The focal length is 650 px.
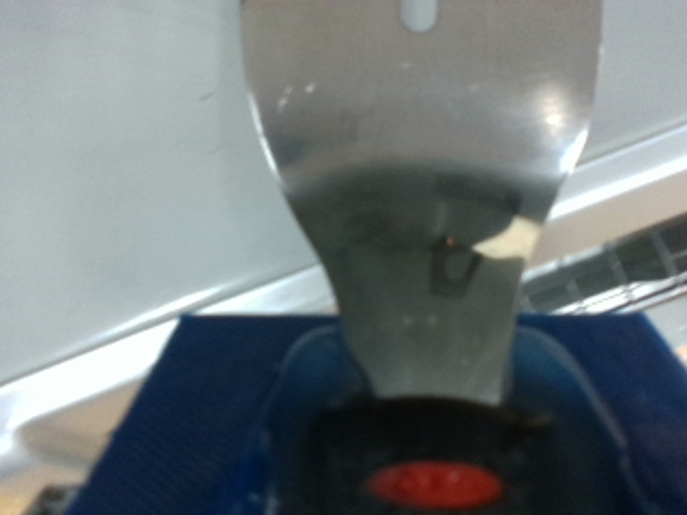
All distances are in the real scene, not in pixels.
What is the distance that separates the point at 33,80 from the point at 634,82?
0.134 meters

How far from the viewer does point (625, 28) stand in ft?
0.466

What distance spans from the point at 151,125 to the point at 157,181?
0.043 ft

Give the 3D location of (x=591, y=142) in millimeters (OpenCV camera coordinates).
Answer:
(50, -24, 139)

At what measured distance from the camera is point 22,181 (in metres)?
0.149

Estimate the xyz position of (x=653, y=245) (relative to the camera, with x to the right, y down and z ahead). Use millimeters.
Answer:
(128, -5, 282)

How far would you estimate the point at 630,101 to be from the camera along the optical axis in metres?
0.140

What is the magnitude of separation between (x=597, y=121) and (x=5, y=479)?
155mm

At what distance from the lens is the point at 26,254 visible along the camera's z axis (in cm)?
14.7

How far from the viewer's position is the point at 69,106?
0.493ft

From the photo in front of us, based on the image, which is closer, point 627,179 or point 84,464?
point 627,179

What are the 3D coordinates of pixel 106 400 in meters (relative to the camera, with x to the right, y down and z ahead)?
(-0.055, 0.032, 0.147)

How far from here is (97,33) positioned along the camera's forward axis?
0.152m

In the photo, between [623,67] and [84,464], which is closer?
[623,67]

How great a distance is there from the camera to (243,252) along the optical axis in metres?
0.142

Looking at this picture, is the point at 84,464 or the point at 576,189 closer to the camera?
the point at 576,189

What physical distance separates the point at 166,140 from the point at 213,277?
3.3 cm

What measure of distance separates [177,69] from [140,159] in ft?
0.073

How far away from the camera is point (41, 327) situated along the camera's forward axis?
0.145 metres

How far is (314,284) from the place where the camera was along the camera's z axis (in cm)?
14.0
